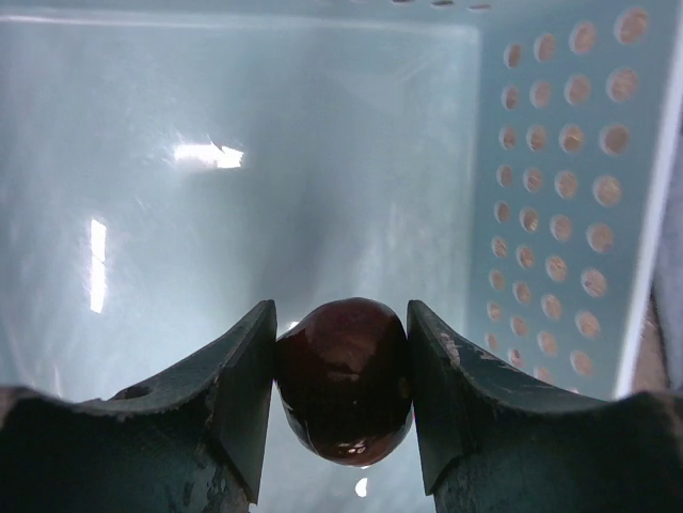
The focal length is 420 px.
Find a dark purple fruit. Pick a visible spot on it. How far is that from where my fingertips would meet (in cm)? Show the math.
Where the fingertips would meet: pixel (341, 309), depth ≈ 14.9 cm
Dark purple fruit: pixel (344, 381), depth ≈ 11.4 cm
Ahead = object depth - fingertip depth = 11.4 - 14.9 = -3.5 cm
Right of the fingertips ≈ 0.1 cm
Down from the fingertips ≈ 1.5 cm
Distance = √(ahead² + right² + down²) = √((-3.5)² + 0.1² + 1.5²) = 3.8 cm
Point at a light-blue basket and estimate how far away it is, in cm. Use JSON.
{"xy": [555, 215], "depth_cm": 14.4}
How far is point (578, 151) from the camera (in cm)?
13.1
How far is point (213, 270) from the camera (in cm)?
16.5
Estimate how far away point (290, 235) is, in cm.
16.9
